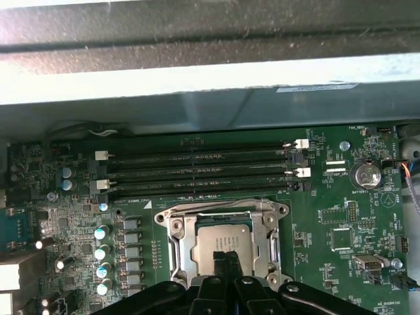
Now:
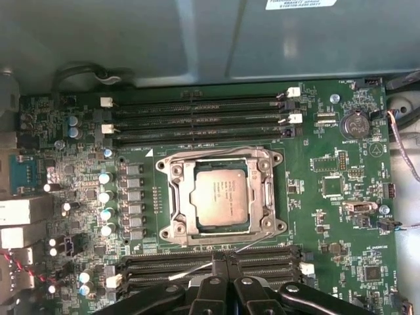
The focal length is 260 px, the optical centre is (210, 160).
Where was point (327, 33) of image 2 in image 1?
[341, 101]
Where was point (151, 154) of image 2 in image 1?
[149, 206]
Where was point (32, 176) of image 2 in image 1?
[23, 230]
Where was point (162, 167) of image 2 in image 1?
[161, 219]
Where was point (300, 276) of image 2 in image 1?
out of view
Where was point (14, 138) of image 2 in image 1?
[3, 196]
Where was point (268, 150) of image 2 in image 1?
[274, 202]
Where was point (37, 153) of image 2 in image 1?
[28, 205]
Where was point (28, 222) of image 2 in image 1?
[18, 287]
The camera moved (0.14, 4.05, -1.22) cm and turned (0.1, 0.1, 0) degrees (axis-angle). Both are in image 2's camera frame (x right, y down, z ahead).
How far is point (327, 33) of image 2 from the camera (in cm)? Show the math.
Match in image 1: (341, 101)
Lens distortion: small
Corrected for the turn = (341, 101) rotated by (-0.1, -0.1, 0) degrees = (340, 102)
Parallax in y = 102 - 33 = 69 px
Pixels from centre = 102 - 160 = -58 px
Depth = (focal length · move down - pixels from centre · move ahead) / parallax = (260 · 4.05 - (-58) · (-1.22)) / 69 = (1053 - 70.76) / 69 = 982.24 / 69 = 14.2 cm
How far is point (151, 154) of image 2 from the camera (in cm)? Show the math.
Match in image 1: (149, 206)
Lens distortion: small
Corrected for the turn = (149, 206) rotated by (-0.1, -0.1, 0) degrees = (149, 206)
Parallax in y = 206 - 154 = 52 px
Pixels from centre = 206 - 160 = 46 px
Depth = (focal length · move down - pixels from centre · move ahead) / parallax = (260 · 4.05 - 46 · (-1.22)) / 52 = (1053 - (-56.12)) / 52 = 1109.12 / 52 = 21.3 cm
